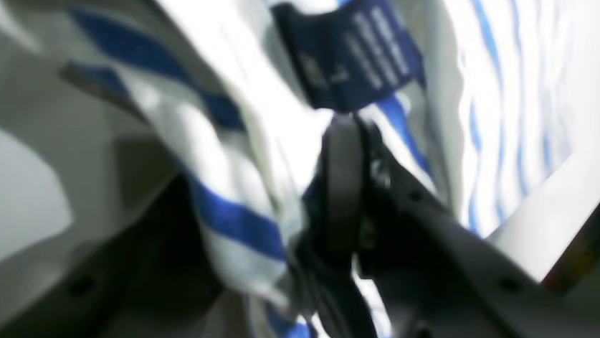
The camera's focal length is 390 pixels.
the point at (198,161) vs the point at (92,241) farther: The point at (92,241).
lens-to-point at (57,87) distance: 4 in.
depth of the point at (97,128): 4 in.
sensor-to-point at (59,148) distance: 4 in.
the point at (330,204) distance from lens: 4 in.
Distance (the point at (92,241), the point at (97,128)): 1 in.
camera depth of the point at (57,168): 4 in.
line length the point at (59,148) to the point at (330,204): 3 in.
